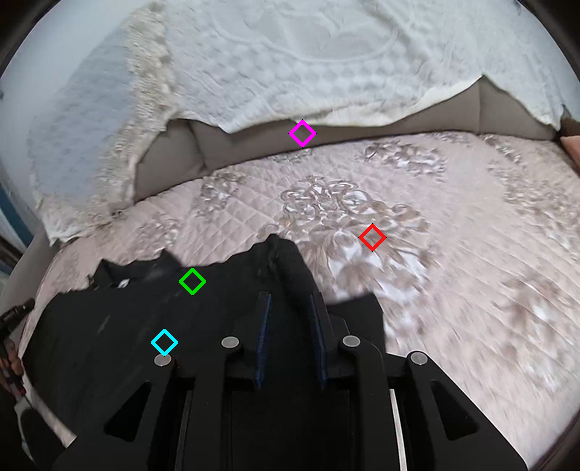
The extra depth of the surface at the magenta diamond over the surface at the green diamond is 15.1 cm.
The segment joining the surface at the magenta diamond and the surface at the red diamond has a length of 25.2 cm.
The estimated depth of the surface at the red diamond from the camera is 22.4 cm.
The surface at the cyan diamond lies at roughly 16.5 cm from the camera.
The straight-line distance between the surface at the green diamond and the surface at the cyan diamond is 7.5 cm.
